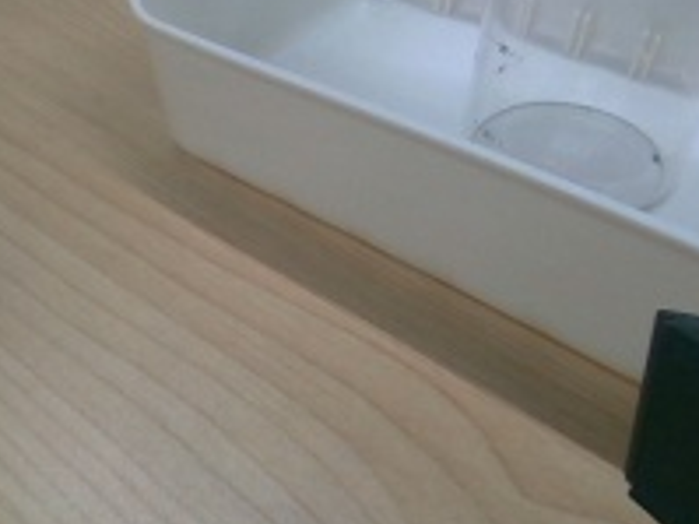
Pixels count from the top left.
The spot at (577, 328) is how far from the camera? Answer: 7.0 inches
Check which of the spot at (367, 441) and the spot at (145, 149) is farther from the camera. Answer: The spot at (145, 149)
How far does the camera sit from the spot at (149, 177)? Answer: 9.2 inches
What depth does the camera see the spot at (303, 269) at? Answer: 8.2 inches
